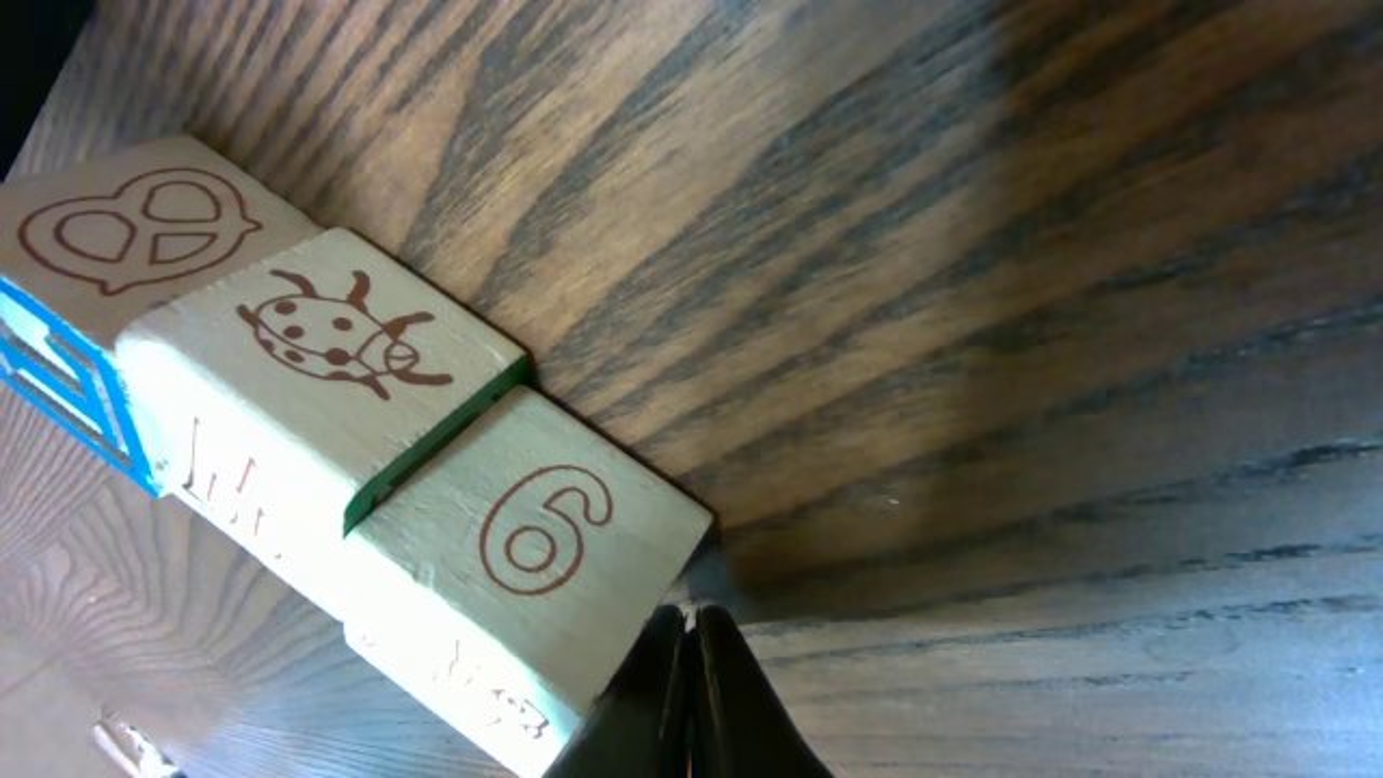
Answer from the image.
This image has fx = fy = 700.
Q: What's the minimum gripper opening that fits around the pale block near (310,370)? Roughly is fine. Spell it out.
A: Three centimetres.
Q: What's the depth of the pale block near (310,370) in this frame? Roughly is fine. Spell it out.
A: Eight centimetres.
